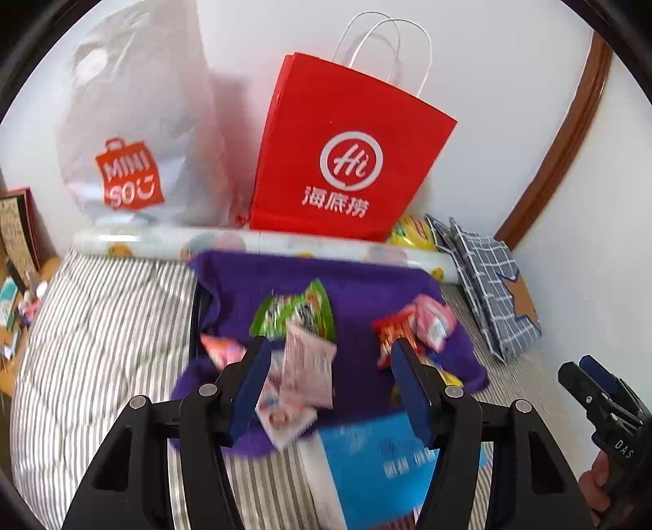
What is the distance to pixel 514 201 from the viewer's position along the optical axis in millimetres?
556

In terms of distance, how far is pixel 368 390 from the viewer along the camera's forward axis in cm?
24.6

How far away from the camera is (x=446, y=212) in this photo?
55.0cm

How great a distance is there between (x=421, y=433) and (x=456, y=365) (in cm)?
27.3

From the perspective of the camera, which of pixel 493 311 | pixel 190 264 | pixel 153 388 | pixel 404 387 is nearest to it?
pixel 404 387

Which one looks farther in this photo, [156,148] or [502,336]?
[502,336]

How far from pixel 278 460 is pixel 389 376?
154mm

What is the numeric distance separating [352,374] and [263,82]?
408mm

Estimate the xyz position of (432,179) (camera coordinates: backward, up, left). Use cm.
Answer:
(-47.3, 20.9, -21.5)

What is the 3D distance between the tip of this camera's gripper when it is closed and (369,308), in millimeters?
212

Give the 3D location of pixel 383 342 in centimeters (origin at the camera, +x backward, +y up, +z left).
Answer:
(-28.3, -7.6, -6.1)

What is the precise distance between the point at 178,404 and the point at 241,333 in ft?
0.599

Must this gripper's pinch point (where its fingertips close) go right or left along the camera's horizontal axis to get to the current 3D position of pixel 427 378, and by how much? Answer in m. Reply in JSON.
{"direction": "right", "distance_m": 0.035}

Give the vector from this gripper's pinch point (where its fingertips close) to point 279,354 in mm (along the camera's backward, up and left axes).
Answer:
(-92, -37, 48)

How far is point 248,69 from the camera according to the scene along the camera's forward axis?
25.4cm

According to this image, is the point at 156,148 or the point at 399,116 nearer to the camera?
the point at 156,148

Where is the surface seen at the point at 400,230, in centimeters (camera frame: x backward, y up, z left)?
(-44.7, 8.8, -12.8)

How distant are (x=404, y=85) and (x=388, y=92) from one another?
5.43 inches

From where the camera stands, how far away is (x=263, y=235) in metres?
0.305

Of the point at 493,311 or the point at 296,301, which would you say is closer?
the point at 296,301

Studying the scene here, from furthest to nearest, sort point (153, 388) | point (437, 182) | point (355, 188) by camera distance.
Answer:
1. point (437, 182)
2. point (355, 188)
3. point (153, 388)

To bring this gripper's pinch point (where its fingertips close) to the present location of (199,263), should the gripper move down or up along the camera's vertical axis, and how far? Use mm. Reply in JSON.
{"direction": "up", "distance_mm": 50}

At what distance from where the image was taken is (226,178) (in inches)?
11.90

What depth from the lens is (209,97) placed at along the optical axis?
0.704 ft

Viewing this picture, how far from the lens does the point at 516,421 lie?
0.053m

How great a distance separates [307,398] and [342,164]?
274 mm

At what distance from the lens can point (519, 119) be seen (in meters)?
0.361
